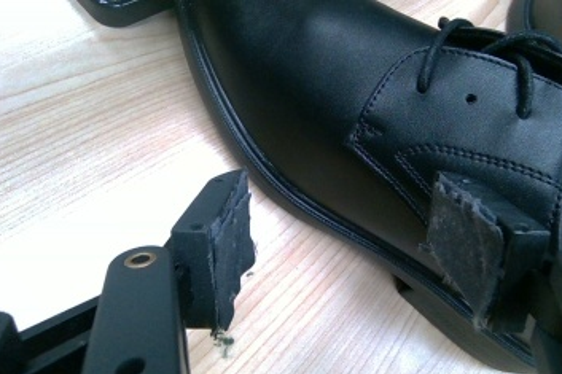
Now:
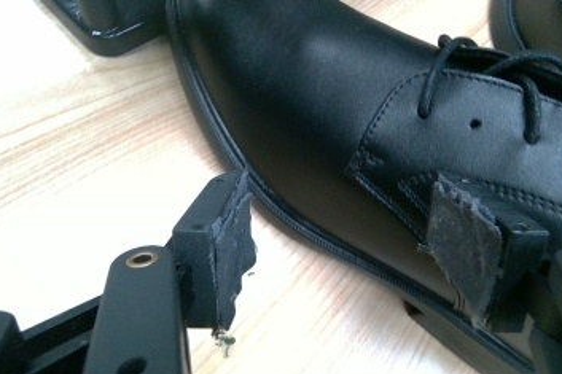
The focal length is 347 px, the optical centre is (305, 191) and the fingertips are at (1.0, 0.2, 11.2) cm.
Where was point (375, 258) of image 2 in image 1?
[369, 232]
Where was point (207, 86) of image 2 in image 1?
[212, 59]
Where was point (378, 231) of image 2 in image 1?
[373, 203]
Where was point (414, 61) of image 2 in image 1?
[415, 39]
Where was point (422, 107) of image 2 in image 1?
[421, 81]
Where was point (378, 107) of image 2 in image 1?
[378, 81]
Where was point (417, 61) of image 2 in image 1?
[418, 39]
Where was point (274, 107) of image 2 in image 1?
[277, 80]
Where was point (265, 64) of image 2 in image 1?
[270, 37]
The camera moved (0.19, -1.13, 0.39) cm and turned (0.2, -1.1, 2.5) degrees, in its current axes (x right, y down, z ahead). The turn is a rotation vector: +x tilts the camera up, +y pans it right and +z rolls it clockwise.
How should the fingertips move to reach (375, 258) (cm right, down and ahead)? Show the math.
Same point in image 1: (369, 232)
Lens distortion: small
Without the rotation = (369, 232) rotated by (-0.2, 1.1, -2.5) degrees = (378, 230)
Disparity in y = 230 - 258 = -28 px
Pixels from centre = 230 - 191 = 39 px
Depth = (focal length * move down - pixels from centre * move ahead) / disparity = (347 * (-1.13) - 39 * 0.39) / (-28) = (-392.11 - 15.21) / (-28) = -407.32 / (-28) = 14.5 cm
Right of the camera = (x - centre x) * depth / focal length = (375 - 305) * 14.5 / 347 = 2.9 cm
Down from the camera = (y - centre y) * depth / focal length = (258 - 191) * 14.5 / 347 = 2.8 cm
Offset = (right, down, depth) - fingertips = (2.9, 2.8, 14.5) - (1.0, 0.2, 11.2) = (1.9, 2.6, 3.3) cm
Between the fingers? no
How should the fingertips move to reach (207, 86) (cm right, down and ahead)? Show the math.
Same point in image 1: (212, 59)
Lens distortion: small
Without the rotation = (212, 59) rotated by (-0.2, 1.1, -2.5) degrees = (214, 65)
Disparity in y = 65 - 86 = -21 px
Pixels from centre = 65 - 191 = -126 px
Depth = (focal length * move down - pixels from centre * move ahead) / disparity = (347 * (-1.13) - (-126) * 0.39) / (-21) = (-392.11 - (-49.14)) / (-21) = -342.97 / (-21) = 16.3 cm
Right of the camera = (x - centre x) * depth / focal length = (207 - 305) * 16.3 / 347 = -4.6 cm
Down from the camera = (y - centre y) * depth / focal length = (86 - 191) * 16.3 / 347 = -4.9 cm
Offset = (right, down, depth) - fingertips = (-4.6, -4.9, 16.3) - (1.0, 0.2, 11.2) = (-5.6, -5.1, 5.1) cm
Between the fingers? no
